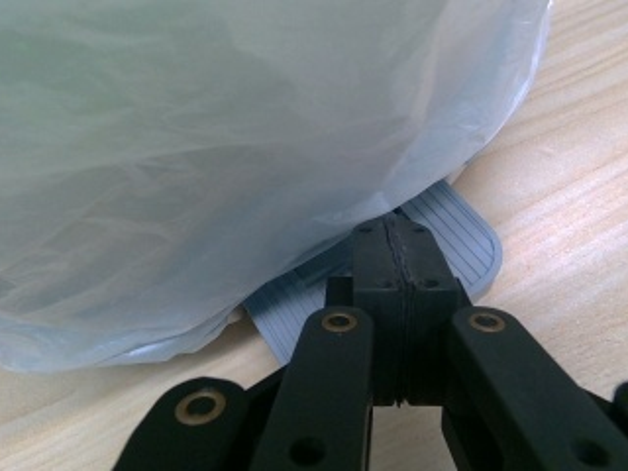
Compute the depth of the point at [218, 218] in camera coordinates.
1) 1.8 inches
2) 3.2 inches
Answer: 2
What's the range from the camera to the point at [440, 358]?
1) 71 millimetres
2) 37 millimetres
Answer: 1
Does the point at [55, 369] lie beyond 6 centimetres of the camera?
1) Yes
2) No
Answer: 1
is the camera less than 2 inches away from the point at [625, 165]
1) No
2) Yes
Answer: 1
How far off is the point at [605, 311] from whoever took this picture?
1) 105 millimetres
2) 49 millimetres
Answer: 1
